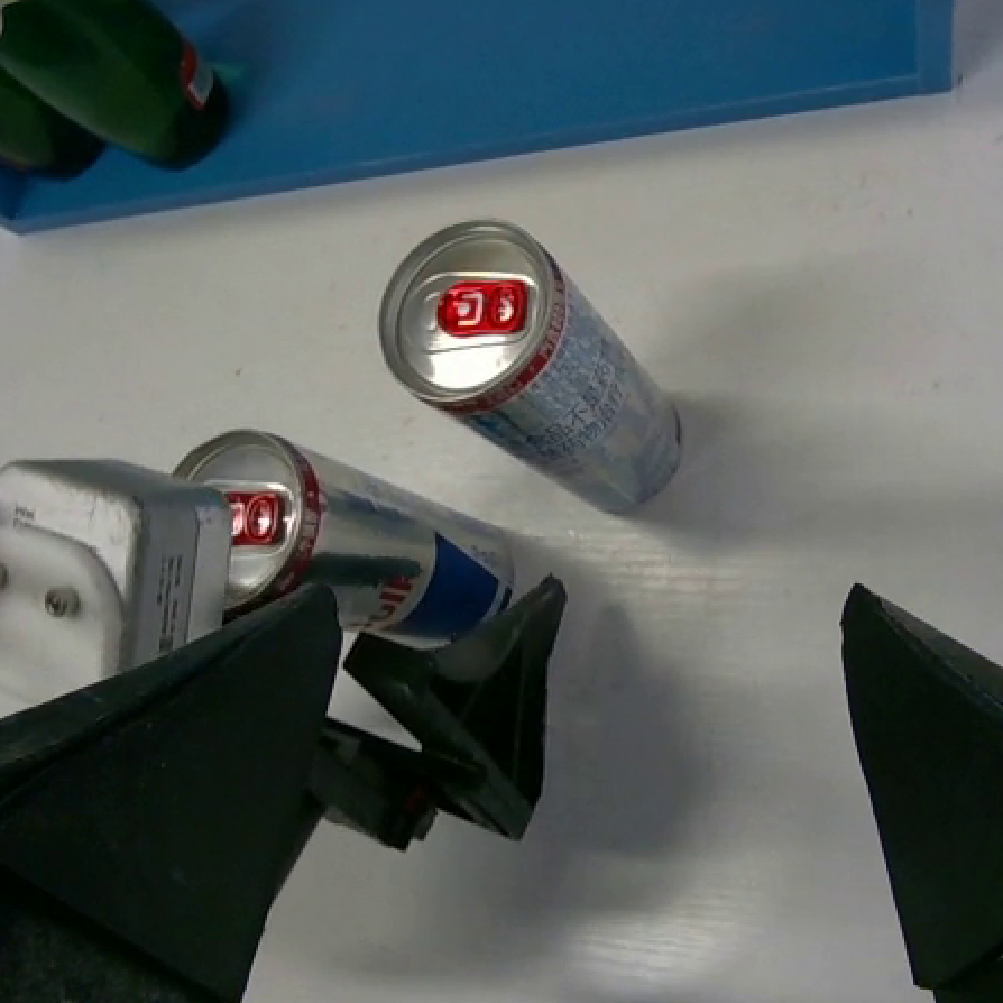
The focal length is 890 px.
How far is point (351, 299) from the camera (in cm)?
41.5
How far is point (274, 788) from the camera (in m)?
0.124
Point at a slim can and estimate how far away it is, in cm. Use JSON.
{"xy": [492, 335], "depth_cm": 22.6}
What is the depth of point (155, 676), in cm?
10.1
